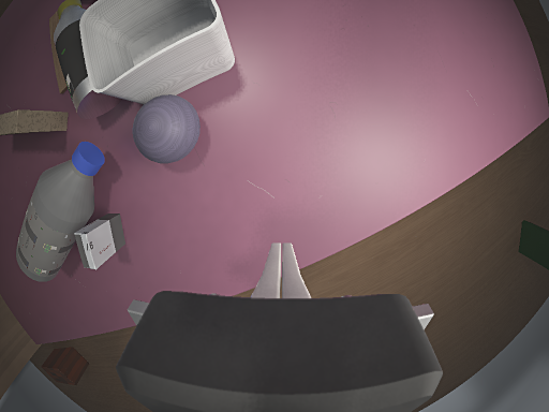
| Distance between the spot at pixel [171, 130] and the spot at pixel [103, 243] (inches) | 5 |
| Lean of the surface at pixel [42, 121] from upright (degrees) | 0 |
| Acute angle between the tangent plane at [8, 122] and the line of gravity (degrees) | 90 |
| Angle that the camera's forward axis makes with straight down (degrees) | 16 |
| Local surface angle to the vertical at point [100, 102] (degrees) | 0 |
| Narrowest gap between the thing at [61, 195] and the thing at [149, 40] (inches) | 2 |
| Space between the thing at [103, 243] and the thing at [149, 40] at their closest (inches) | 4 |
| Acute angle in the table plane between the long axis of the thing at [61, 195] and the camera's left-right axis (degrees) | 39 |
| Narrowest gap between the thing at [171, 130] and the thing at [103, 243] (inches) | 3 |
